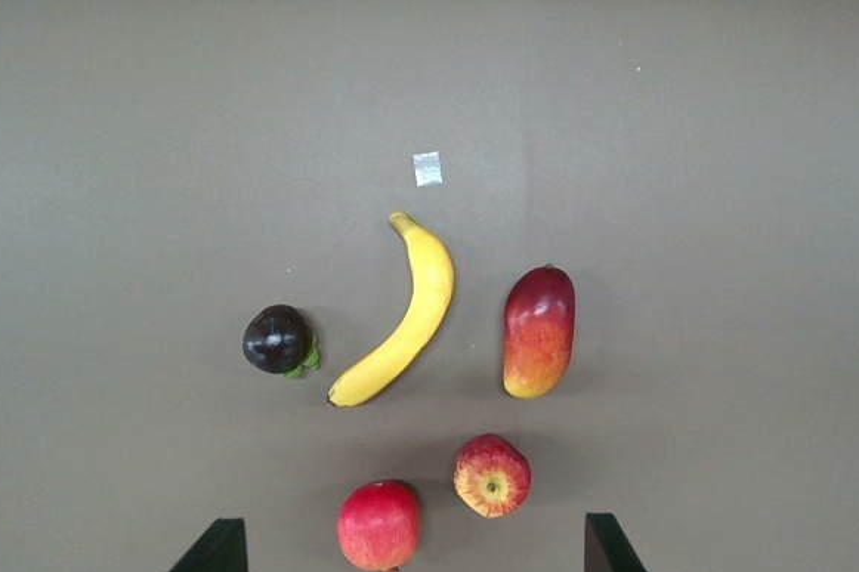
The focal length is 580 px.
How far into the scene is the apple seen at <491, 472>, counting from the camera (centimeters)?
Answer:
About 50.3 cm
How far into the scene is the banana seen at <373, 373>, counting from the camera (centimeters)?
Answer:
About 52.5 cm
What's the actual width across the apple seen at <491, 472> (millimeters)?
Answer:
About 72 mm
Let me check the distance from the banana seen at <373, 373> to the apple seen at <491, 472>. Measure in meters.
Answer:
About 0.138 m
